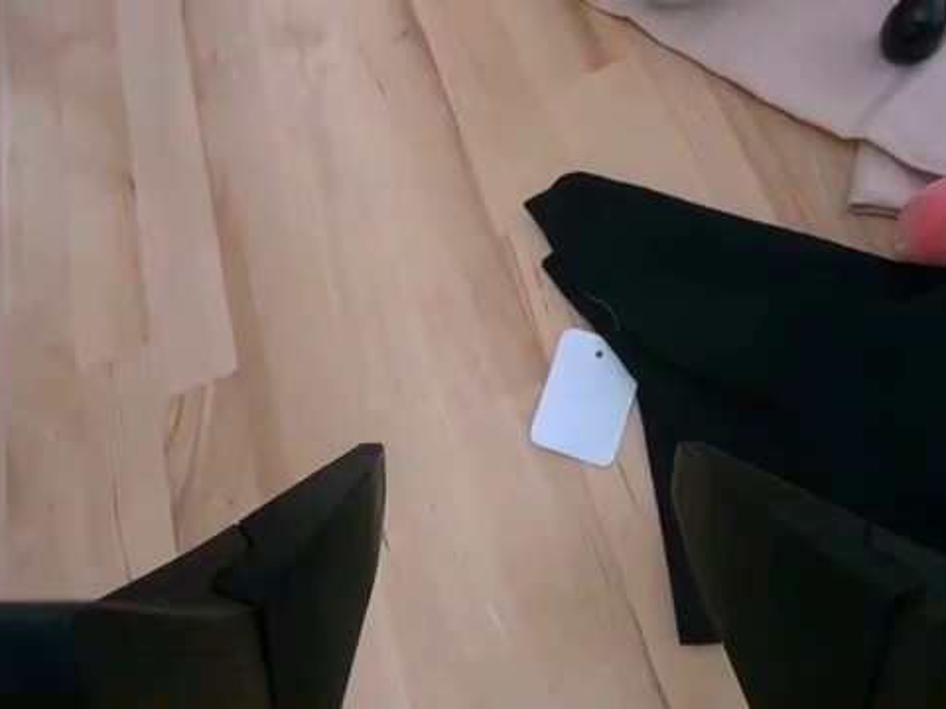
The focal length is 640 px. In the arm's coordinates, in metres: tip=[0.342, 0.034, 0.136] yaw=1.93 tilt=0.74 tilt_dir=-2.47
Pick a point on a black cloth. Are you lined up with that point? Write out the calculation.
Black cloth: pixel (903, 383)
Where the gripper would land, going straight down: (610, 534)
Error right in the image: about 0.107 m
Error up in the image: about 0.049 m
Image right, in the arm's axes = (cos(yaw), sin(yaw)) = (cos(1.93), sin(1.93)) = (-0.352, 0.936)
Image up, in the arm's axes = (-sin(yaw), cos(yaw)) = (-0.936, -0.352)
Move = error right * image right + error up * image up = 0.107 * (-0.352, 0.936) + 0.049 * (-0.936, -0.352) = (-0.084, 0.083) m
Target = tip + move = (0.342, 0.034) + (-0.084, 0.083) = (0.258, 0.117) m
Distance to move = sqrt((-0.084)^2 + 0.083^2) = 0.118 m
Lined up (within 0.02 m)? 0.118 >= 0.02, so no
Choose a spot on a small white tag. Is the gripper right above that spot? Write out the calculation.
Small white tag: pixel (588, 396)
Where the gripper would land, going straight down: (610, 534)
Error right in the image: about -0.005 m
Error up in the image: about 0.054 m
Image right, in the arm's axes = (cos(yaw), sin(yaw)) = (cos(1.93), sin(1.93)) = (-0.352, 0.936)
Image up, in the arm's axes = (-sin(yaw), cos(yaw)) = (-0.936, -0.352)
Move = error right * image right + error up * image up = -0.005 * (-0.352, 0.936) + 0.054 * (-0.936, -0.352) = (-0.049, -0.024) m
Target = tip + move = (0.342, 0.034) + (-0.049, -0.024) = (0.293, 0.010) m
Distance to move = sqrt((-0.049)^2 + (-0.024)^2) = 0.055 m
Lined up (within 0.02 m)? 0.055 >= 0.02, so no
